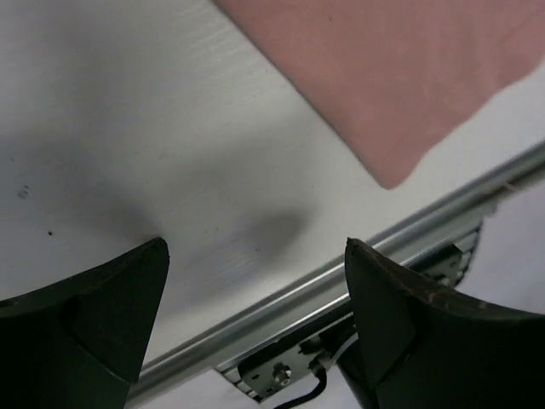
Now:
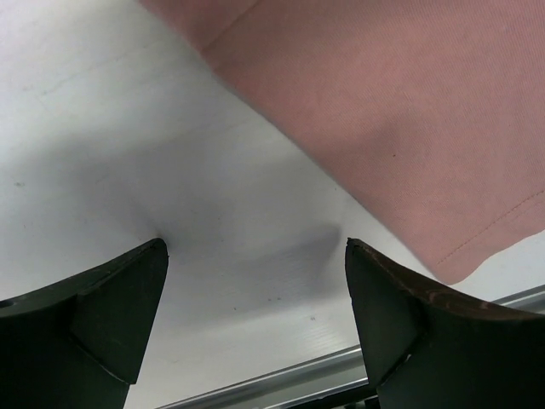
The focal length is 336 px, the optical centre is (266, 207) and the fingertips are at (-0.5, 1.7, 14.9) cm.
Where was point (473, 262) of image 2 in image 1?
[413, 158]
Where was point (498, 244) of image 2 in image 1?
[436, 133]
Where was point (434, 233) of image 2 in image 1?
[377, 124]
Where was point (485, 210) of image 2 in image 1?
[423, 94]
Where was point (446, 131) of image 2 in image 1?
out of view
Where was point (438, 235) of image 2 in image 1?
[381, 126]
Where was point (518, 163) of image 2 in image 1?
[453, 31]
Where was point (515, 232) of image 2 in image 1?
[451, 118]
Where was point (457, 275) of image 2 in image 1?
[400, 174]
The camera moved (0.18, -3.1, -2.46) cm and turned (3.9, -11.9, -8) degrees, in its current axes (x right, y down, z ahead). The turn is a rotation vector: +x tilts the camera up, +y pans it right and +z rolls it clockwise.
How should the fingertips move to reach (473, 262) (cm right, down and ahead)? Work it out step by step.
Same point in image 1: (413, 158)
Lens distortion: small
Without the rotation = (413, 158) rotated by (-3.9, 11.9, 8) degrees = (509, 205)
Parallax in y = 205 - 262 = -57 px
Pixels from centre = 205 - 207 = -2 px
Depth = (focal length * move down - pixels from centre * move ahead) / parallax = (336 * (-3.1) - (-2) * (-2.46)) / (-57) = (-1041.6 - 4.92) / (-57) = -1046.52 / (-57) = 18.4 cm
Right of the camera ≈ 11.5 cm
Down from the camera ≈ 3.0 cm
Offset = (right, down, depth) - fingertips = (11.5, 3.0, 18.4) - (-0.5, 1.7, 14.9) = (12.0, 1.3, 3.5) cm
Between the fingers? no
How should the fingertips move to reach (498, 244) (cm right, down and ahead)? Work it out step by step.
Same point in image 1: (436, 133)
Lens distortion: small
Without the rotation = (436, 133) rotated by (-3.9, 11.9, 8) degrees = (541, 180)
Parallax in y = 180 - 244 = -64 px
Pixels from centre = 180 - 207 = -27 px
Depth = (focal length * move down - pixels from centre * move ahead) / parallax = (336 * (-3.1) - (-27) * (-2.46)) / (-64) = (-1041.6 - 66.42) / (-64) = -1108.02 / (-64) = 17.3 cm
Right of the camera ≈ 12.2 cm
Down from the camera ≈ 1.9 cm
Offset = (right, down, depth) - fingertips = (12.2, 1.9, 17.3) - (-0.5, 1.7, 14.9) = (12.7, 0.2, 2.4) cm
Between the fingers? no
